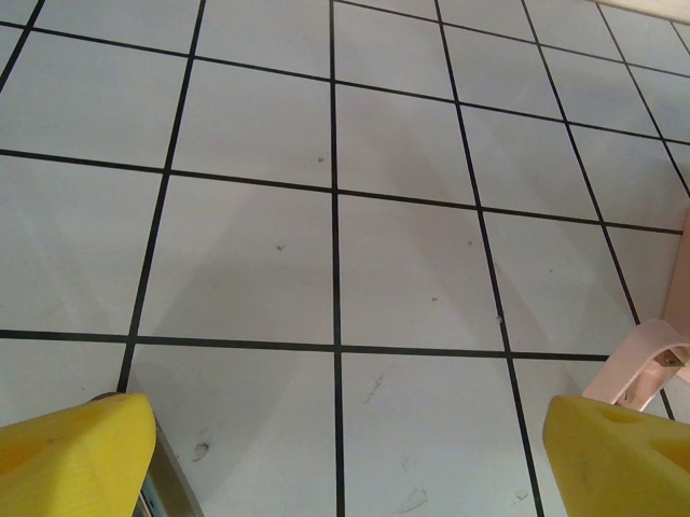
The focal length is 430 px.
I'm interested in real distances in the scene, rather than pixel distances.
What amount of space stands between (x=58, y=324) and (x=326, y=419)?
13.2 cm

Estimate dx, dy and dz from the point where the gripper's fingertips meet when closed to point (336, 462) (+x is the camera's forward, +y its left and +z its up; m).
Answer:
(0.102, 0.004, -0.059)

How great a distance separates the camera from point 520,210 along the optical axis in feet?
0.970

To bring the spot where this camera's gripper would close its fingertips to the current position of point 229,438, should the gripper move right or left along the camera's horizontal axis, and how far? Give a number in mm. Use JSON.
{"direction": "left", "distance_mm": 52}

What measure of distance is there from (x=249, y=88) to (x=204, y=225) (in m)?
0.113

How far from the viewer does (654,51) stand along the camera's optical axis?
1.460 ft

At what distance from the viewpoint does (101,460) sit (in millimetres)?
76

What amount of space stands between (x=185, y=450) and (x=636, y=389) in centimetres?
21.2

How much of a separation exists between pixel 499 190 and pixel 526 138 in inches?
2.59

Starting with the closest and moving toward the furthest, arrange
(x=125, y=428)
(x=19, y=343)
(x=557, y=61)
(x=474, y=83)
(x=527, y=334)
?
(x=125, y=428) → (x=19, y=343) → (x=527, y=334) → (x=474, y=83) → (x=557, y=61)

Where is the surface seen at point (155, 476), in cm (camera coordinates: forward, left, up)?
(15.6, 6.9, -8.0)

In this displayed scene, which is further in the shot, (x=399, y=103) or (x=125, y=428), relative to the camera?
(x=399, y=103)

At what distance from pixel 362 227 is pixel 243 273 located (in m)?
0.077

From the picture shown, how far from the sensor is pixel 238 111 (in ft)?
0.914

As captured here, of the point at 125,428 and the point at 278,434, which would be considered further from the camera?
the point at 278,434

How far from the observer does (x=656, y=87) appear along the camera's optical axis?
1.350 feet

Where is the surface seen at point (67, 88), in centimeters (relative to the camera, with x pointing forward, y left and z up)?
(25.7, 16.8, 10.5)

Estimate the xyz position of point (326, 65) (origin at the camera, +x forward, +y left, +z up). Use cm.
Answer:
(31.9, 1.3, 14.7)

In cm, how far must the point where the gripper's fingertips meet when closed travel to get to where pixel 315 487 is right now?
11.7

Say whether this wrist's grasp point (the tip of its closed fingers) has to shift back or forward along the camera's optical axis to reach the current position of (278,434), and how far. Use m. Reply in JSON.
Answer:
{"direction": "forward", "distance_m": 0.102}

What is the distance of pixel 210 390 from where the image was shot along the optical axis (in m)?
0.198

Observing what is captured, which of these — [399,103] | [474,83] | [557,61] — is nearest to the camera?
[399,103]

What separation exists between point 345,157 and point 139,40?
6.41 inches

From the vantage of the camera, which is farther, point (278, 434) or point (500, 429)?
point (500, 429)

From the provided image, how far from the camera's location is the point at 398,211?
10.66 inches

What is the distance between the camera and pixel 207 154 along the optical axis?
258 mm

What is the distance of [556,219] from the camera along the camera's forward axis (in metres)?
0.300
